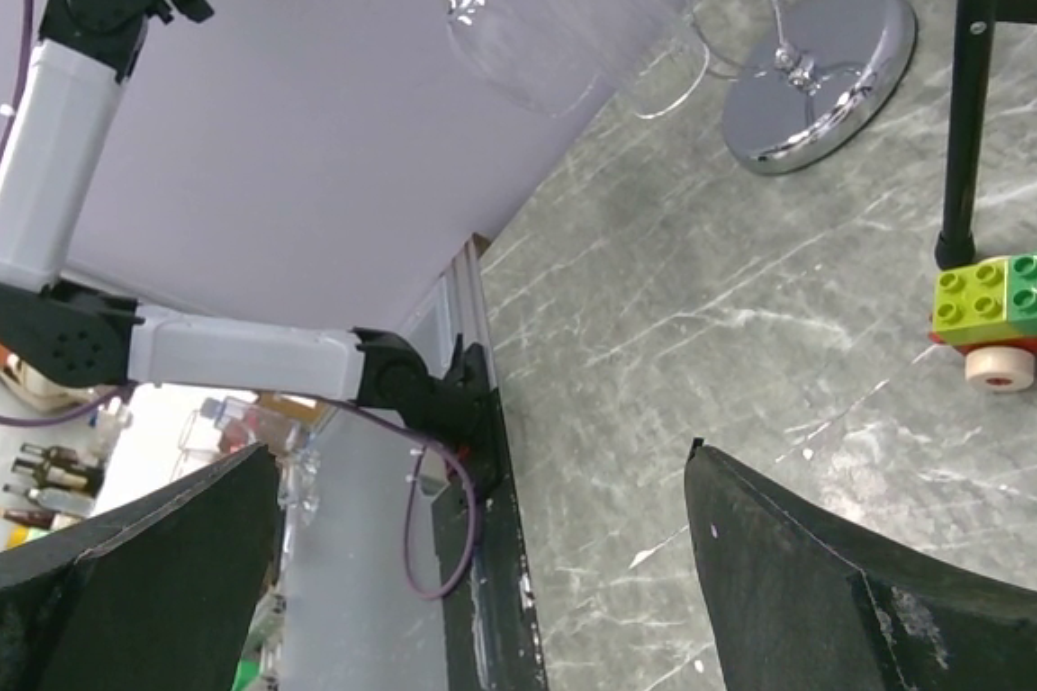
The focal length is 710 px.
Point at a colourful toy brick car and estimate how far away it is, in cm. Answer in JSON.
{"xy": [1003, 306], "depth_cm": 31.1}
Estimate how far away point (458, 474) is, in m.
0.72
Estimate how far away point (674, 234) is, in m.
0.60
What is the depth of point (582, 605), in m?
0.52
